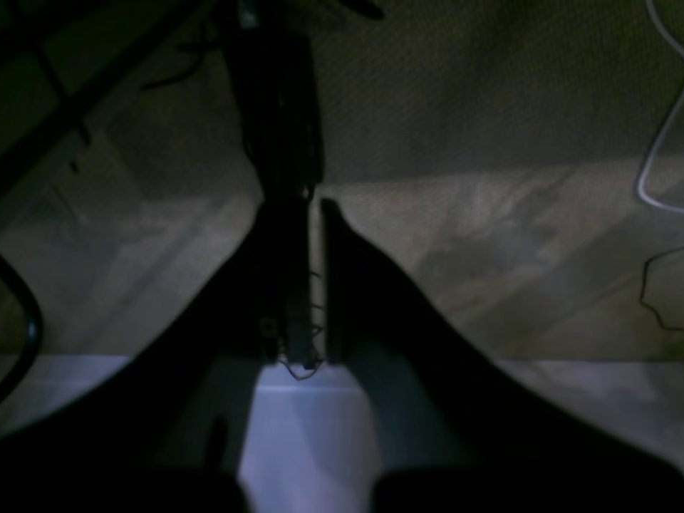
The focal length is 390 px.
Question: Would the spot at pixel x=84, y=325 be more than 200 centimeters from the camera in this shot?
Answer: No.

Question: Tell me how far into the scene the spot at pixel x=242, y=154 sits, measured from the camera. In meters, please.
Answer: The spot at pixel x=242, y=154 is at a depth of 0.684 meters.

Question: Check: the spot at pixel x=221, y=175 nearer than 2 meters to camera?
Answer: Yes.

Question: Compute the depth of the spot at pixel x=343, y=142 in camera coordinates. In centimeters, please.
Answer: The distance from the camera to the spot at pixel x=343, y=142 is 66.1 centimeters.

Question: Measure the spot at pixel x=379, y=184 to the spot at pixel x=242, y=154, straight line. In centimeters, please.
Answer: The distance from the spot at pixel x=379, y=184 to the spot at pixel x=242, y=154 is 25.2 centimeters.

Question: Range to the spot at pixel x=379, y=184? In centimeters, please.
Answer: The spot at pixel x=379, y=184 has a depth from the camera of 72.0 centimeters.

